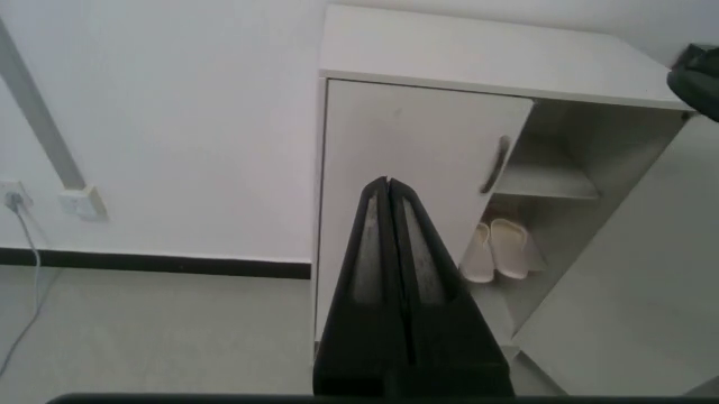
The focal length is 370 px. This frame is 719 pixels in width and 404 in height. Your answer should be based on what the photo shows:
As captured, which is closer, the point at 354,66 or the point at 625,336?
the point at 354,66

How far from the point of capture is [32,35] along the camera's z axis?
1.970 ft

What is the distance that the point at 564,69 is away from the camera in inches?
18.09

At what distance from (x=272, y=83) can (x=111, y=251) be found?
677 millimetres

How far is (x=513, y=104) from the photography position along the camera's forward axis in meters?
0.406

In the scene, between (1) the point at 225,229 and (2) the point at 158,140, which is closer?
(2) the point at 158,140

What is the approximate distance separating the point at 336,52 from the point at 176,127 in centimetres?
45.5

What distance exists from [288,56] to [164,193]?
1.452ft

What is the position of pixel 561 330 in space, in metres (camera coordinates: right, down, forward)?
(0.406, 0.251, 0.721)

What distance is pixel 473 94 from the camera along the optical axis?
394 millimetres

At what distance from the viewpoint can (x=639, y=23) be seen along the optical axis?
610mm

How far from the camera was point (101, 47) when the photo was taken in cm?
61.4

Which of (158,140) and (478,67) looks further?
(158,140)

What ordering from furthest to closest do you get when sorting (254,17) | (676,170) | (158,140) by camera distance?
(158,140)
(254,17)
(676,170)

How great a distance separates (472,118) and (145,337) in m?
0.913

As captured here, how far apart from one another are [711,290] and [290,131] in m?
0.710

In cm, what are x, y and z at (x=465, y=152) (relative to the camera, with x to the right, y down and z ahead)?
(13.1, -6.4, 44.4)

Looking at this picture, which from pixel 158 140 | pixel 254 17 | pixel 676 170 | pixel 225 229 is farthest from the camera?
pixel 225 229

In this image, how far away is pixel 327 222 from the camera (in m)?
0.513

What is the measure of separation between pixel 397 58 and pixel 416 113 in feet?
0.216

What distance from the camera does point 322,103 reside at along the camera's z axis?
384 millimetres

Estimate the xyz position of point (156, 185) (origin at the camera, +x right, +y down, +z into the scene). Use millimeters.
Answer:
(-446, -42, 814)

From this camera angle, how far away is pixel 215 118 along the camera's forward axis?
703 millimetres
